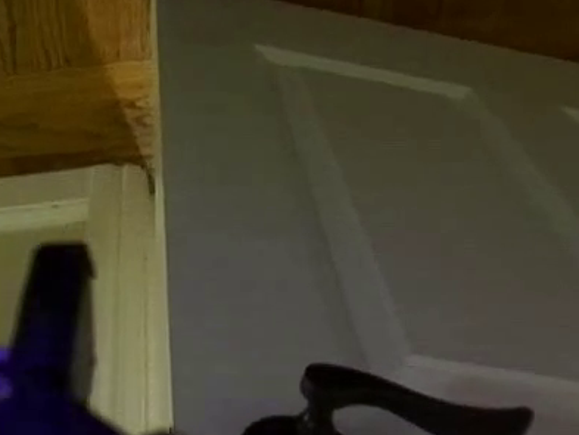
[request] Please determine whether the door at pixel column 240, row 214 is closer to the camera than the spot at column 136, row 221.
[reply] yes
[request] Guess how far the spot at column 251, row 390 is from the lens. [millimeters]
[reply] Estimated at 571 mm.
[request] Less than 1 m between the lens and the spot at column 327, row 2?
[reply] no
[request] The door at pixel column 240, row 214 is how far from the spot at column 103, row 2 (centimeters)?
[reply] Around 68.9 cm, point to point.
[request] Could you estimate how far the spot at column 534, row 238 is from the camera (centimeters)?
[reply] Somewhere near 86.0 cm.
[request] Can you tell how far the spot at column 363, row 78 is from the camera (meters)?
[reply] Estimated at 1.160 m.
